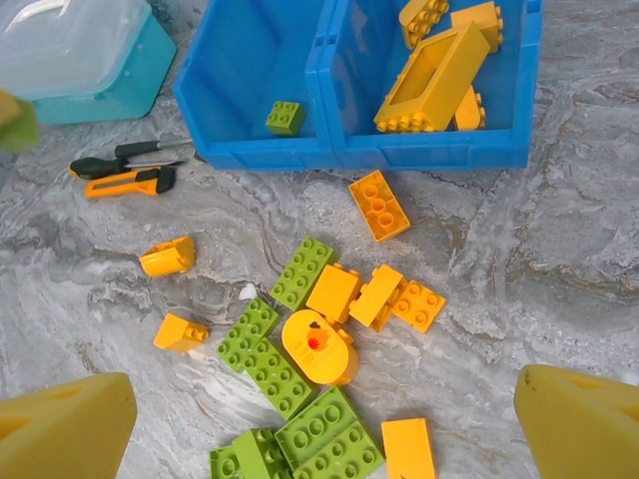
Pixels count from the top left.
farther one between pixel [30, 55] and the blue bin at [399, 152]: pixel [30, 55]
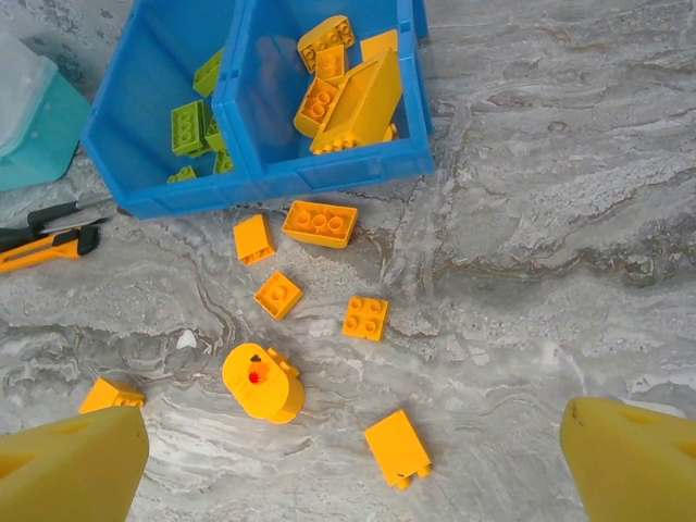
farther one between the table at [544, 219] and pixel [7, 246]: pixel [7, 246]
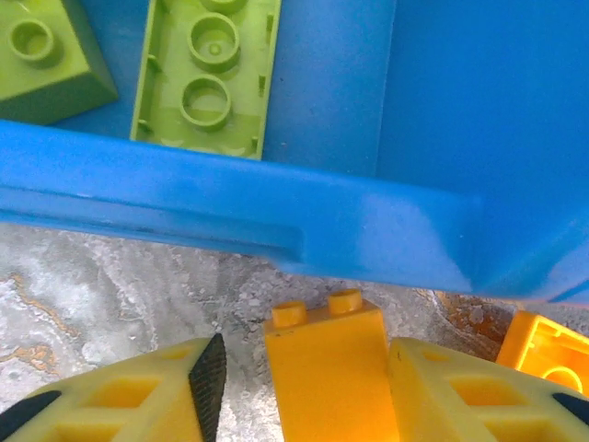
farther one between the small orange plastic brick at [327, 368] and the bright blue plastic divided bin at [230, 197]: the small orange plastic brick
